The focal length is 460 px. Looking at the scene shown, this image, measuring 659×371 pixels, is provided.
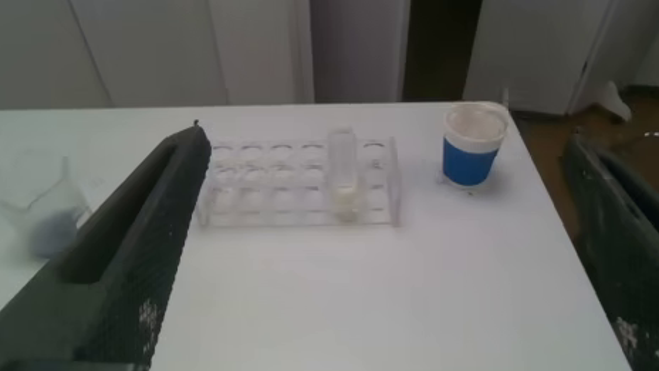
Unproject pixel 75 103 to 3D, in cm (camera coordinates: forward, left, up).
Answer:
(154.2, 83.9, 27.4)

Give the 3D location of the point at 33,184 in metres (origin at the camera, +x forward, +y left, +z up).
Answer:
(0.477, 0.301, 0.002)

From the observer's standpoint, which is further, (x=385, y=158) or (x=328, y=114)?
(x=328, y=114)

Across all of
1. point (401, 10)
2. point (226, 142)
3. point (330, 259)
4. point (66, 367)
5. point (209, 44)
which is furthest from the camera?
point (209, 44)

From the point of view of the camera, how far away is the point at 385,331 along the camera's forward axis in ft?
1.503

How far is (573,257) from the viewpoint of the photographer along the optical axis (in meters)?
0.510

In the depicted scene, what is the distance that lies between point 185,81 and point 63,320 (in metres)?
1.568

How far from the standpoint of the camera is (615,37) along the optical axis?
1.528m

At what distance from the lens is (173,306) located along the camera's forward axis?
0.487 meters

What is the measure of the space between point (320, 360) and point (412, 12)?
7.738 ft

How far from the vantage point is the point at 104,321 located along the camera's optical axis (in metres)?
0.074

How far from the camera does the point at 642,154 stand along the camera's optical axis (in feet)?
5.250

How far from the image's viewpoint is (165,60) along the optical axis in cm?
147.8

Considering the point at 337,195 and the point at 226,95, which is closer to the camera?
the point at 337,195

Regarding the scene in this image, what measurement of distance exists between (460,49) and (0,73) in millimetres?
1851

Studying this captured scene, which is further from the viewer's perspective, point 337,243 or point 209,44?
point 209,44

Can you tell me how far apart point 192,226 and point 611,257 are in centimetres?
51.5

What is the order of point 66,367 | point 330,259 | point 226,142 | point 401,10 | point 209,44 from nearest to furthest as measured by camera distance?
point 66,367
point 330,259
point 226,142
point 401,10
point 209,44

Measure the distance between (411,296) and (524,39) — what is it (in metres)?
1.384

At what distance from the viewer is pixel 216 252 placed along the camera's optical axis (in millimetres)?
533

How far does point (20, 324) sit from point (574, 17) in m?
1.746

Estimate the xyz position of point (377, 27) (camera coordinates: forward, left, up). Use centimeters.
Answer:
(126.4, -13.4, 44.0)

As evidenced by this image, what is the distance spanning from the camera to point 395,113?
707mm
